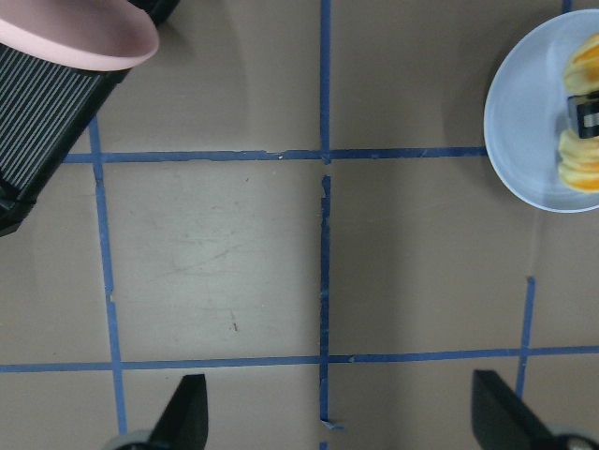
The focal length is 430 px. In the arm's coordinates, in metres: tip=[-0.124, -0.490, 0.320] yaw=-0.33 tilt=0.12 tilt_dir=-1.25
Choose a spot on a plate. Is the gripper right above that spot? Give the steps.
Plate: at (525, 107)
Where the gripper would land: (292, 220)
Error right in the image ≈ 0.255 m
Error up in the image ≈ 0.120 m
Image right, in the arm's axes = (cos(yaw), sin(yaw)) = (cos(-0.33), sin(-0.33)) = (0.946, -0.324)
Image up, in the arm's axes = (-sin(yaw), cos(yaw)) = (0.324, 0.946)
Move = error right × image right + error up × image up = 0.255 × (0.946, -0.324) + 0.120 × (0.324, 0.946) = (0.280, 0.031) m
Goal = tip + move = (-0.124, -0.490) + (0.280, 0.031) = (0.156, -0.459) m
Length of the move = √(0.280² + 0.031²) = 0.282 m
Lined up (within 0.02 m)? 0.282 ≥ 0.02, so no
